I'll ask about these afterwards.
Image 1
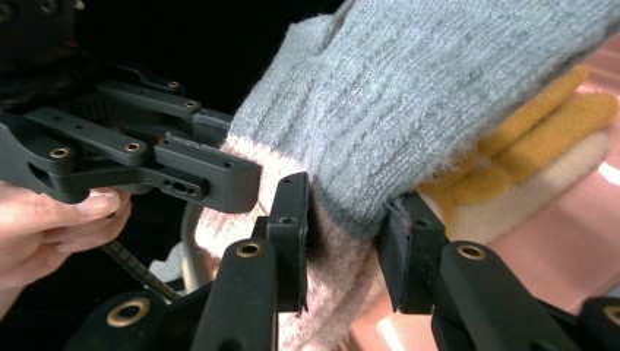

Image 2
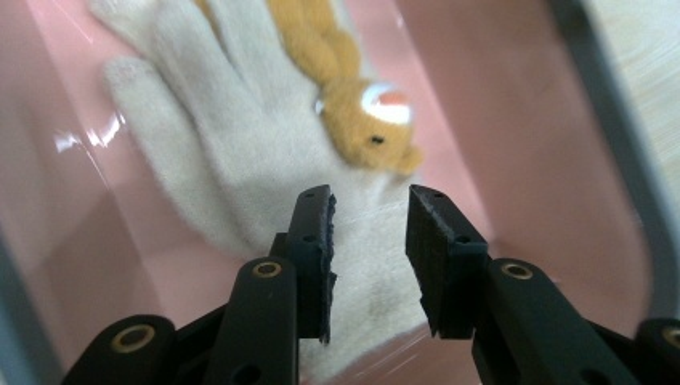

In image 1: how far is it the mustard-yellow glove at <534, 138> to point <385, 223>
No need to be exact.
Straight line: 0.13 meters.
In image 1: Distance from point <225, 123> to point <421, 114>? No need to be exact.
Around 0.10 meters, point to point.
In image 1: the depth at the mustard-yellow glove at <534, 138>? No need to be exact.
The mustard-yellow glove at <534, 138> sits about 0.16 meters away.
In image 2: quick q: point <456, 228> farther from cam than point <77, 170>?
no
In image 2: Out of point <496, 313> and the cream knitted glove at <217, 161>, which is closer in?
Point <496, 313>, I think.
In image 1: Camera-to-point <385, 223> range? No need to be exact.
Depth: 0.09 meters.
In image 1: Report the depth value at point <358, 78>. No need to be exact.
0.10 meters, roughly.
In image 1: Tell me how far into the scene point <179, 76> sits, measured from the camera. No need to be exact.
Approximately 0.30 meters.
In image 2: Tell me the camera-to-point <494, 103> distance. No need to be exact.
It's about 0.17 meters away.
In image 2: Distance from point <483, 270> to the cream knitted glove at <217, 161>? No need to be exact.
They're about 0.09 meters apart.
